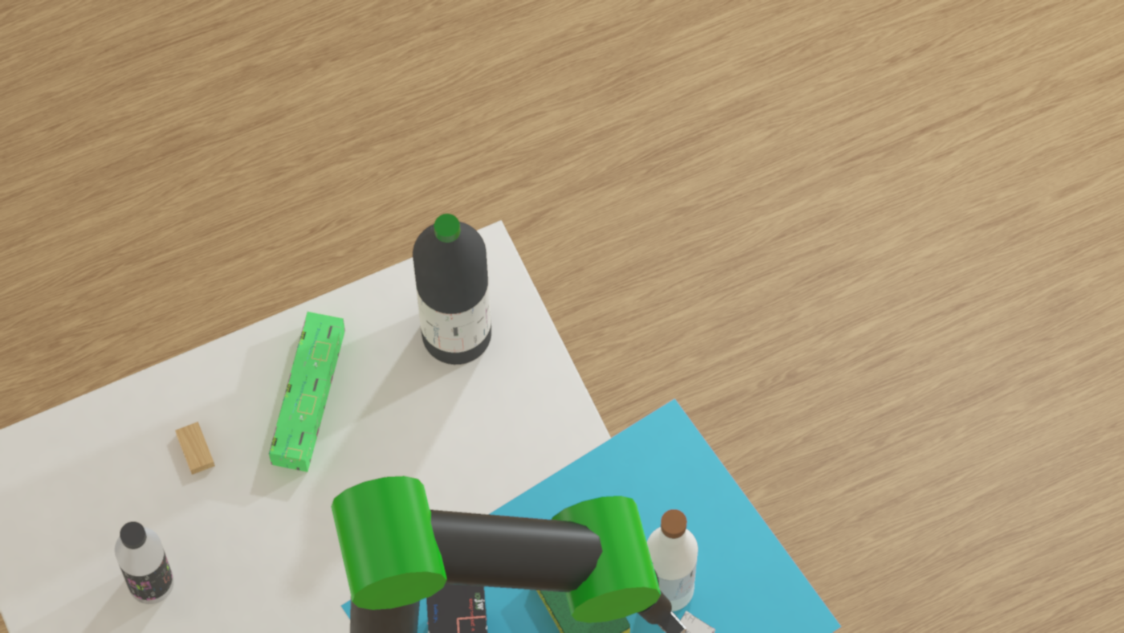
Query: What's the distance to the block near <194, 447> from the camera position (metres)? Leave out the unit.
Result: 3.90
Query: What's the distance to the box near <307, 391> from the camera position (metres)? Leave out the unit.
Result: 3.90
Query: What's the distance to the bottle near <674, 557> from the camera position (metres)? Leave out the unit.
Result: 3.68
Query: What's the distance to the point at <409, 299> from the camera position (metres)? Leave out the unit.
Result: 3.99
Query: What's the distance to the point at <329, 328> from the camera position (metres)? Leave out the unit.
Result: 3.93
Query: What's the distance to the point at <535, 274> from the camera position (metres)? Leave out the unit.
Result: 4.74
Query: depth of the point at <814, 622>
I need it in metres. Leave out the unit.
Result: 3.82
